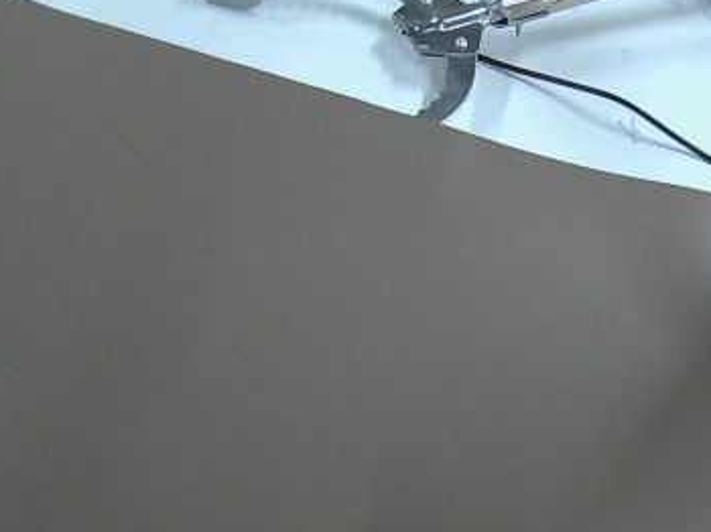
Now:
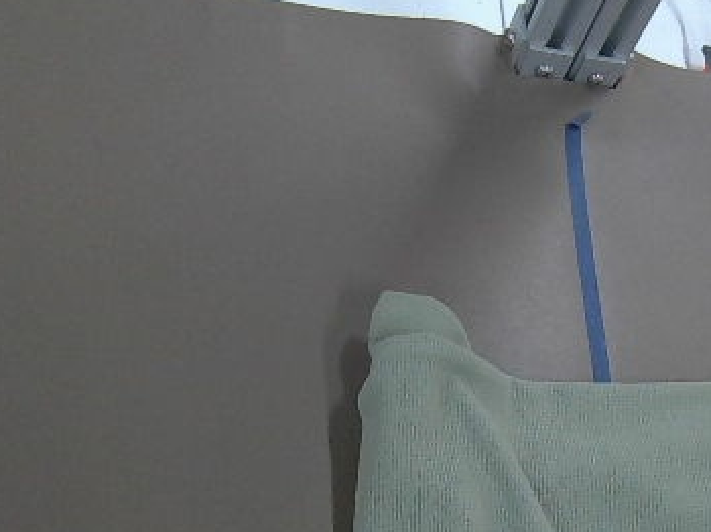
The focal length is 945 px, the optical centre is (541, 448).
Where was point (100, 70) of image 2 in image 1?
[135, 177]
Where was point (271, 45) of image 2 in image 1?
[419, 186]
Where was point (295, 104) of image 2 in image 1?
[433, 275]
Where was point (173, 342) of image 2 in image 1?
out of view
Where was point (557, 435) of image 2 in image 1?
out of view
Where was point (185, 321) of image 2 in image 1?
out of view
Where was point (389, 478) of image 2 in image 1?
out of view
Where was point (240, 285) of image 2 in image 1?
out of view
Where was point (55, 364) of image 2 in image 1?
out of view
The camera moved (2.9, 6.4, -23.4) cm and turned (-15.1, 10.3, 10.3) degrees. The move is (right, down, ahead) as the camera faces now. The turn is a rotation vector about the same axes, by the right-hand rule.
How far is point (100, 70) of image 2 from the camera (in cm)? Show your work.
In image 1: (135, 177)
Lens distortion: small
Without the rotation = (135, 177) rotated by (15.1, -10.3, -10.3) degrees = (-232, -55)
Parallax in x = -232 - 100 = -332 px
Pixels from centre = -232 - 541 = -773 px
Depth = (focal length * move right - pixels from centre * move ahead) / parallax = (945 * 2.9 - (-773) * (-23.4)) / (-332) = (2740.5 - 18088.2) / (-332) = -15347.7 / (-332) = 46.2 cm
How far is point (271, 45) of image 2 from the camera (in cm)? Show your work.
In image 1: (419, 186)
Lens distortion: small
Without the rotation = (419, 186) rotated by (15.1, -10.3, -10.3) degrees = (136, -82)
Parallax in x = 136 - 271 = -135 px
Pixels from centre = 136 - 541 = -405 px
Depth = (focal length * move right - pixels from centre * move ahead) / parallax = (945 * 2.9 - (-405) * (-23.4)) / (-135) = (2740.5 - 9477) / (-135) = -6736.5 / (-135) = 49.9 cm
